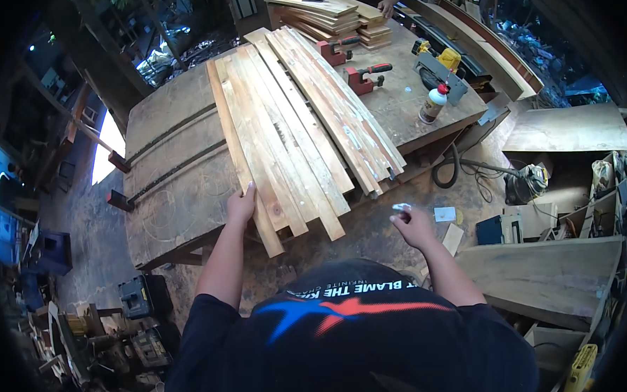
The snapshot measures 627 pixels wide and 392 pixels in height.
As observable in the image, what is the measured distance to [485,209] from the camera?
4.958 feet

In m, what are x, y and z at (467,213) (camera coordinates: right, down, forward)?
(1.300, 0.143, 1.500)

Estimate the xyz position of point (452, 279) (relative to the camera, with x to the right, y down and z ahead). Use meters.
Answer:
(0.308, 0.184, 0.382)

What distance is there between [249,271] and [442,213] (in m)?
1.549

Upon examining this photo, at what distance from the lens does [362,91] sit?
762mm

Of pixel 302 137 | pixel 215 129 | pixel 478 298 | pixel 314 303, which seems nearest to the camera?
pixel 314 303

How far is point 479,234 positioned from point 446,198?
47.1 centimetres

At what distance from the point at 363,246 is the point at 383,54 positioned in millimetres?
1222

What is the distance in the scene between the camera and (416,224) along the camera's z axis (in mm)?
496

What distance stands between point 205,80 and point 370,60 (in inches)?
33.09

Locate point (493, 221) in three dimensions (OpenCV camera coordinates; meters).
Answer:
(1.397, 0.194, 1.248)

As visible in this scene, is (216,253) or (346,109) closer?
(216,253)

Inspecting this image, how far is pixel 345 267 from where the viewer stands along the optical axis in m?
0.387

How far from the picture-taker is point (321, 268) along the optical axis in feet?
1.326

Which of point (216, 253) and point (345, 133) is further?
point (345, 133)

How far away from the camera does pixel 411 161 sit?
4.467ft

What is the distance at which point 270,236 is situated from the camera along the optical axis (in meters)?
0.566

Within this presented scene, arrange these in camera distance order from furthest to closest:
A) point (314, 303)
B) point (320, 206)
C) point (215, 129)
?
point (215, 129) → point (320, 206) → point (314, 303)

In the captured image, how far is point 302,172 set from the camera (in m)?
0.633

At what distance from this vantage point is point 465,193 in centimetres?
158.2

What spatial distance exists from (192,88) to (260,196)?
779 mm

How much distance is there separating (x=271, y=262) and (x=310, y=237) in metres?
0.318

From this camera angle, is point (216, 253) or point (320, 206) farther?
point (320, 206)
